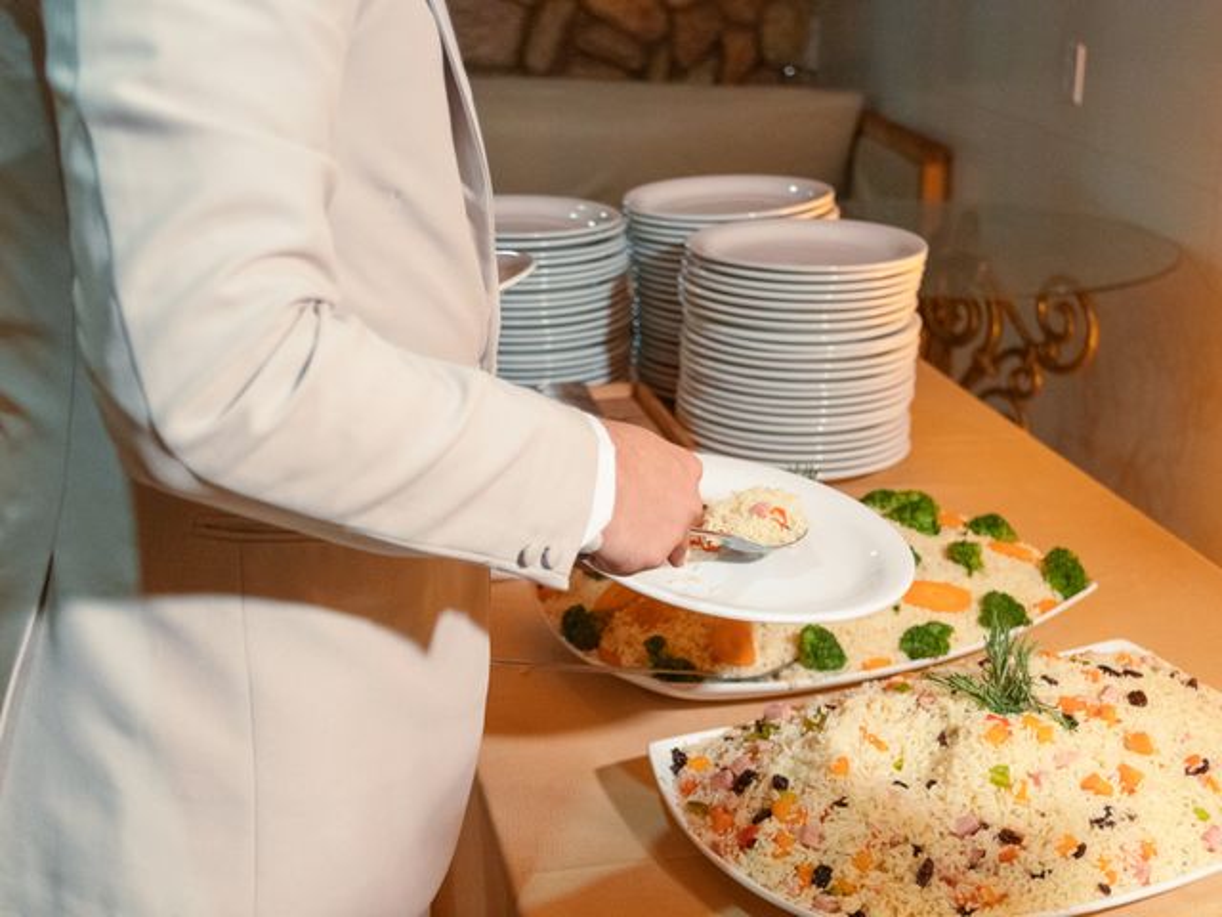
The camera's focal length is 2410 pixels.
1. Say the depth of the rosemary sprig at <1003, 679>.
Its depth is about 1764 mm.
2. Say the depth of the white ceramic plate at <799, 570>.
Its depth is about 1944 mm.
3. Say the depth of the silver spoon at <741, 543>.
Its depth is about 1924 mm.
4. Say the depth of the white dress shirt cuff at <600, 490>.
Its depth is about 1623 mm.
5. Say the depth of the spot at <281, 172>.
Its depth is about 1402 mm.
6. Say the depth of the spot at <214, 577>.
Its depth is about 1628 mm.
